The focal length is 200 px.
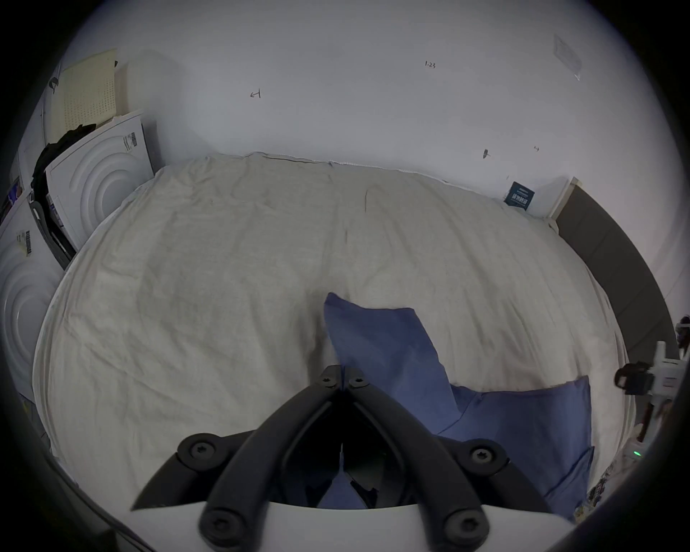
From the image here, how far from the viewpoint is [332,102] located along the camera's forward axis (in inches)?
22.90

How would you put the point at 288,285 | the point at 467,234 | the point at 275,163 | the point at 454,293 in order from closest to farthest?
the point at 288,285
the point at 454,293
the point at 467,234
the point at 275,163

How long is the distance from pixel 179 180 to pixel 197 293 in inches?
20.98

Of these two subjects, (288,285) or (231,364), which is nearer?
(231,364)

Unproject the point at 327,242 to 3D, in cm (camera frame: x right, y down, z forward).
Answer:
(-3.1, -6.0, 35.4)

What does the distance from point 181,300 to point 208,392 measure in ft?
0.472

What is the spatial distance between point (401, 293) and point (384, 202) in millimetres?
285

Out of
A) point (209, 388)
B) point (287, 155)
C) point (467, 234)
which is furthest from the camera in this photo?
point (287, 155)

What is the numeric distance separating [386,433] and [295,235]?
343 mm

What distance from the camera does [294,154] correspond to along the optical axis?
740mm

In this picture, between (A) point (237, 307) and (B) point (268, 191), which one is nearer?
(A) point (237, 307)

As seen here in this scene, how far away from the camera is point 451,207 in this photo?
1.786ft

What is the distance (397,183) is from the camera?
1.972 feet

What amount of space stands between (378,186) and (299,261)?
377 mm

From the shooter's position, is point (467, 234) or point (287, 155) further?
point (287, 155)

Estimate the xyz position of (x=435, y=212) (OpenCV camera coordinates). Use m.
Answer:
(0.243, -0.175, 0.500)

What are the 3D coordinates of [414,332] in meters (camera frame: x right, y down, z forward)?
(0.088, 0.071, 0.248)

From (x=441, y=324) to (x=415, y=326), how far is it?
1.86 inches

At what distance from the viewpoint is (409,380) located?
0.200 m

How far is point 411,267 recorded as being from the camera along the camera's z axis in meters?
0.339

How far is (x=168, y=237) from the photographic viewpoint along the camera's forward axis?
314 mm

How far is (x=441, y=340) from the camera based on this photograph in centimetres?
25.3

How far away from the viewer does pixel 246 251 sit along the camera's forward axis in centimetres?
31.6
